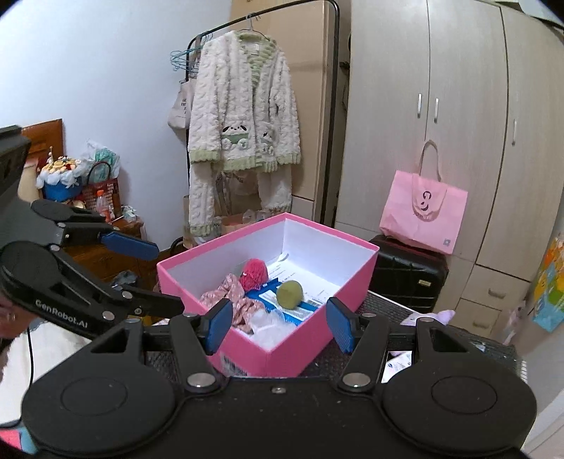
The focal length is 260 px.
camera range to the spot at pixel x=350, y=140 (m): 1.062
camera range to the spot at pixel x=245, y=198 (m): 1.597
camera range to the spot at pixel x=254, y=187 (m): 1.525
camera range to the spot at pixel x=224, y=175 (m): 1.585
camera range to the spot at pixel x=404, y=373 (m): 0.054
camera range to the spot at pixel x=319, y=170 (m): 1.321
